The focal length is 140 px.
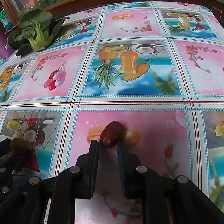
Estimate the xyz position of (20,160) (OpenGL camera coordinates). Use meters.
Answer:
(-0.100, -0.054, -0.116)

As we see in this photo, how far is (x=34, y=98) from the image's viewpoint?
0.19 meters

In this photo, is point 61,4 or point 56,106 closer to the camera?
point 56,106

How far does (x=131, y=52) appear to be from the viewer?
7.85 inches

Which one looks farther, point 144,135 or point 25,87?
point 25,87

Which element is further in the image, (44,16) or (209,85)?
(44,16)

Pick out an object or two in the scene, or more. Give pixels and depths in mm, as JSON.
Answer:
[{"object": "dark red wrinkled date", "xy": [112, 133], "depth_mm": 122}]

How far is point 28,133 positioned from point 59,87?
0.263 feet

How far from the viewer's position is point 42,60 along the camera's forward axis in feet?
0.80

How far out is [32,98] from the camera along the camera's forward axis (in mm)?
187

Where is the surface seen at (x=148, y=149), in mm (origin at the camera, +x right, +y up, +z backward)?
(35, -35, -122)

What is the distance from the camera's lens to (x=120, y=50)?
0.21 meters

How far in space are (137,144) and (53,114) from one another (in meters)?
0.11

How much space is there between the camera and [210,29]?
0.692ft

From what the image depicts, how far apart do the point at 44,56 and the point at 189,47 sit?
0.957ft

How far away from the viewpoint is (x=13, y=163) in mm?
106

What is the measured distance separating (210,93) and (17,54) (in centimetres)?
41.0

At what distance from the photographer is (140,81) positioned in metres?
0.17
